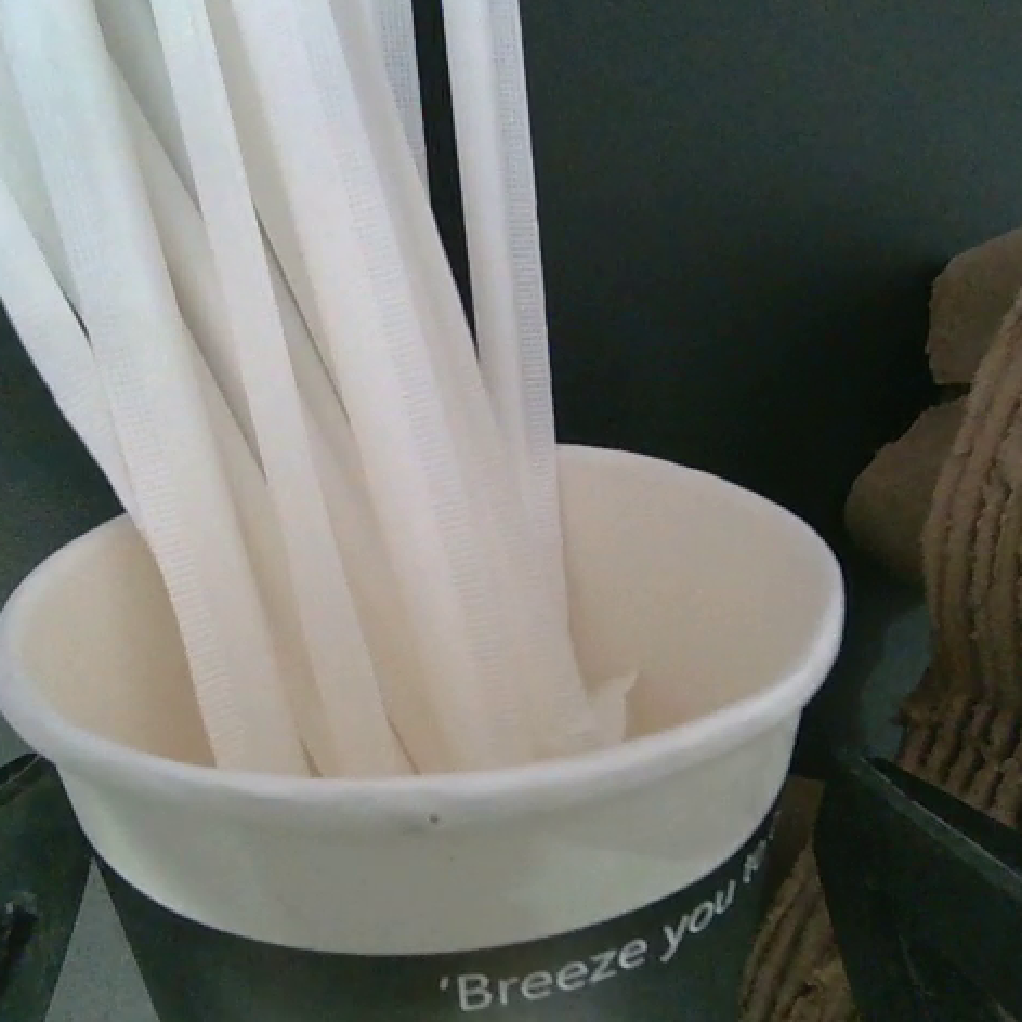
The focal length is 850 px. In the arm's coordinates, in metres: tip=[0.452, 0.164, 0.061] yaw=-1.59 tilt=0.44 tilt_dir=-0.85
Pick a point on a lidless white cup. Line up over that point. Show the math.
Lidless white cup: at (585, 886)
Spot straight below the gripper: (451, 802)
Offset right in the image ≈ -0.001 m
Offset up in the image ≈ 0.011 m (measured in the arm's xy plane; from this camera angle, the point appears below the landing spot)
Image right, in the arm's axes = (cos(yaw), sin(yaw)) = (cos(-1.59), sin(-1.59)) = (-0.019, -1.000)
Image up, in the arm's axes = (-sin(yaw), cos(yaw)) = (1.000, -0.019)
Move = offset right × image right + offset up × image up = -0.001 × (-0.019, -1.000) + 0.011 × (1.000, -0.019) = (0.011, 0.001) m
Target = tip + move = (0.452, 0.164) + (0.011, 0.001) = (0.463, 0.165) m
Distance to move = √(0.011² + 0.001²) = 0.011 m
Lined up to begin with (within 0.02 m)? 0.011 < 0.02, so yes
